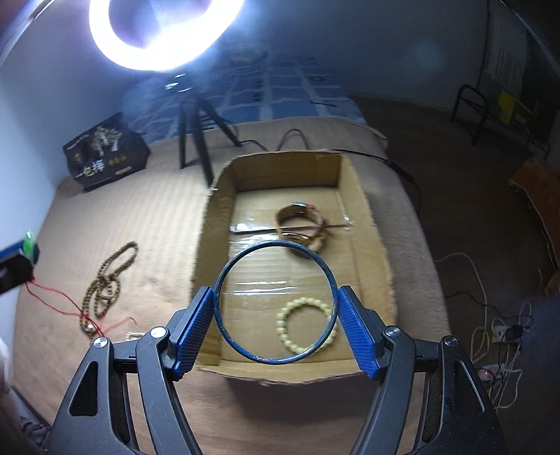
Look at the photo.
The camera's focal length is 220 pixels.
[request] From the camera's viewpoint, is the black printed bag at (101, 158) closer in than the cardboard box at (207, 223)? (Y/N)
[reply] N.
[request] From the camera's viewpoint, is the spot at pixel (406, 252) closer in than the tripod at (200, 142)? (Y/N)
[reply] Y.
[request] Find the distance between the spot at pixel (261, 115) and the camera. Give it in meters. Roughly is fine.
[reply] 0.51
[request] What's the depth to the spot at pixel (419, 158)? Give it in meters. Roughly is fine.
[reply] 0.85
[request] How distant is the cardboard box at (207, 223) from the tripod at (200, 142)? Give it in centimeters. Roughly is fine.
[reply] 16
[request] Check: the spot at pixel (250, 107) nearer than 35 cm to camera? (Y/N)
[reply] N.
